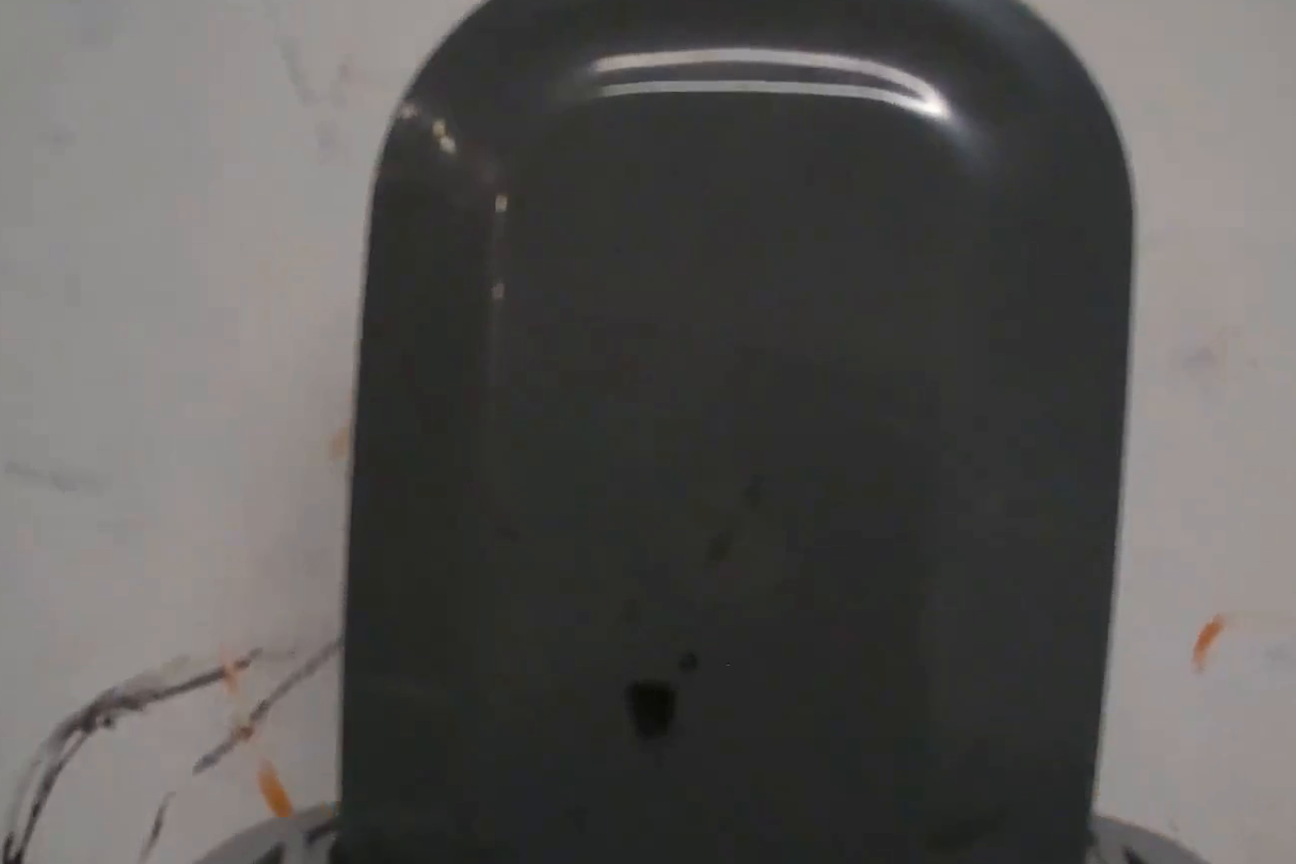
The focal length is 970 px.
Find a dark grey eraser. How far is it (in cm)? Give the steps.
Position in the image: (742, 478)
Opposite edges: (345, 642), (1104, 697)
Size in pixels = sqrt((1104 - 345)**2 + (697 - 642)**2) = 761 px
Real size ~ 7.0 cm
Depth = focal length * real size / size in pixels = 970 * 7.0 / 761 = 8.9 cm
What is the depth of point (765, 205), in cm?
8.4
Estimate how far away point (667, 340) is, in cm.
8.4
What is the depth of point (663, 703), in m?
0.085
